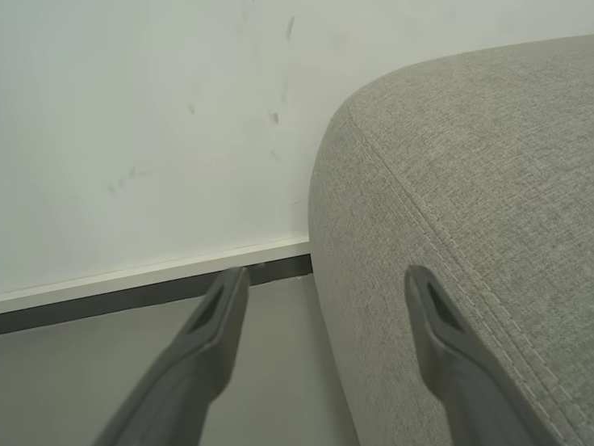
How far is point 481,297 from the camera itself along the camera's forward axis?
133 millimetres

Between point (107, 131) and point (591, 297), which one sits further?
point (107, 131)

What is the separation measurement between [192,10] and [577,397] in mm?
439

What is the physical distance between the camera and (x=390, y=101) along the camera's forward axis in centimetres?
26.3

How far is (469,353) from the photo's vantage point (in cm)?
7.1

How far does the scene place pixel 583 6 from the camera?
43.5 centimetres

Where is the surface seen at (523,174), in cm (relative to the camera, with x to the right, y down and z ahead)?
(9.7, -2.2, 15.9)

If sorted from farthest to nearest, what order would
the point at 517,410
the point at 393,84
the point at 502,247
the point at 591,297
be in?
1. the point at 393,84
2. the point at 502,247
3. the point at 591,297
4. the point at 517,410

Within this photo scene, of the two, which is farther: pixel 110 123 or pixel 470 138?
pixel 110 123

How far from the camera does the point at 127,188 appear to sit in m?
0.491

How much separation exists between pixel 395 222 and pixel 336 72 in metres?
0.307

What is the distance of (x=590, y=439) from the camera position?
8.7cm

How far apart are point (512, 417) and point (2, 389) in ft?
2.055

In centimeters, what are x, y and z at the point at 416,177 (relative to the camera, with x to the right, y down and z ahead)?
(6.1, -2.3, 19.4)

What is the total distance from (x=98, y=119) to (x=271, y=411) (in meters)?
0.373

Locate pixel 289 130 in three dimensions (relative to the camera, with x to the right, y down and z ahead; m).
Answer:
(-0.008, -0.109, 0.477)

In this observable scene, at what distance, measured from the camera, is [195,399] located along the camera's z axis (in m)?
0.076

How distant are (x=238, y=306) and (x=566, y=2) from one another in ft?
1.778

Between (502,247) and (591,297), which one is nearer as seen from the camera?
(591,297)

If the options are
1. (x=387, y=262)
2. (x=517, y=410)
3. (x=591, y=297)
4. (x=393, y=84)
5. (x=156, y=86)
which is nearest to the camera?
(x=517, y=410)

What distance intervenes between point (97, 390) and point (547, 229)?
527mm

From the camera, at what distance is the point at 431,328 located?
0.079 meters

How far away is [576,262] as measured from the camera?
0.390 feet
